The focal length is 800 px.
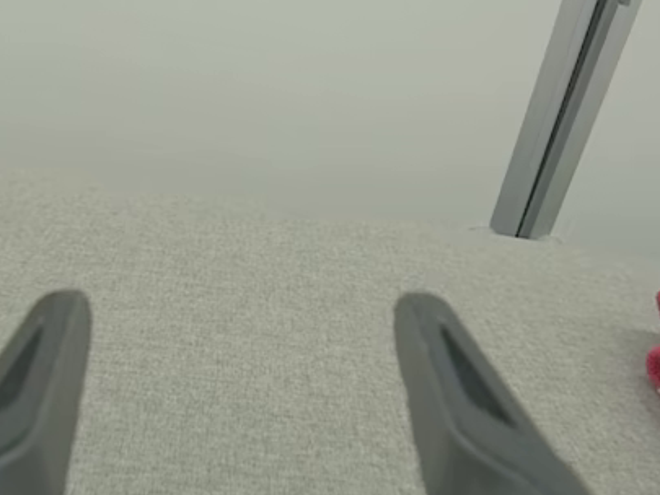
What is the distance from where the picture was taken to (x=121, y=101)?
0.751 m

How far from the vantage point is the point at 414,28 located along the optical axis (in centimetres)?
72.9

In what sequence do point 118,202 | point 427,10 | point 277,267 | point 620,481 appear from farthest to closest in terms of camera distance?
point 427,10
point 118,202
point 277,267
point 620,481

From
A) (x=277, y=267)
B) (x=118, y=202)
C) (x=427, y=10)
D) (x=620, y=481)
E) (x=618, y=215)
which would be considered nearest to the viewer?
(x=620, y=481)

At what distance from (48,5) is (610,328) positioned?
56.3 cm

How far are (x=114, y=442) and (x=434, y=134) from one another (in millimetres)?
567

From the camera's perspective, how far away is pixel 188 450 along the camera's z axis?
0.267 meters

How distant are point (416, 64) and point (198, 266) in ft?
1.397

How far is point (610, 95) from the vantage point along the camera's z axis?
76.8cm

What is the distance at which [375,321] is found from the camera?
36.3 cm

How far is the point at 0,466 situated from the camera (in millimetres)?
73

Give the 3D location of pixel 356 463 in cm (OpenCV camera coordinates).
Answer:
(0.9, 7.4, 27.6)

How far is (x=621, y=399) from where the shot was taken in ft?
1.118

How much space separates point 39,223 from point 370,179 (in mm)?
440

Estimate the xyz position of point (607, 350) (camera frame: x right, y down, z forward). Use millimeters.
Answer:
(126, 47, 375)

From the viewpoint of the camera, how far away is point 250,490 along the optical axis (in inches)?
10.08

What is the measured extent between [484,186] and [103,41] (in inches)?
15.35

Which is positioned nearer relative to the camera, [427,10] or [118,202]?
[118,202]

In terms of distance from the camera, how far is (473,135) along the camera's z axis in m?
0.776

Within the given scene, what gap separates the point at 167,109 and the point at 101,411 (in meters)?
0.523

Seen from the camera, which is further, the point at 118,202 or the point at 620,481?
the point at 118,202

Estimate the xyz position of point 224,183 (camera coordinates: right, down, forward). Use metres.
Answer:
(-0.106, -0.064, 0.788)

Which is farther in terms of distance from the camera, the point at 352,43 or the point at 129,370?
the point at 352,43
